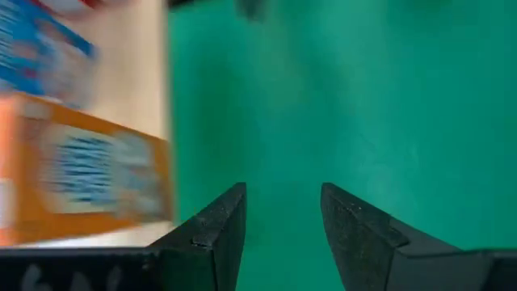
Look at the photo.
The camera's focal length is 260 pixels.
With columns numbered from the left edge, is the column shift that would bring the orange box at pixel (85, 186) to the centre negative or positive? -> Positive
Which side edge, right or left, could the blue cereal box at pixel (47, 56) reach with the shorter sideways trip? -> Left
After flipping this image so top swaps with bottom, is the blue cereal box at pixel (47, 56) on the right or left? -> Left
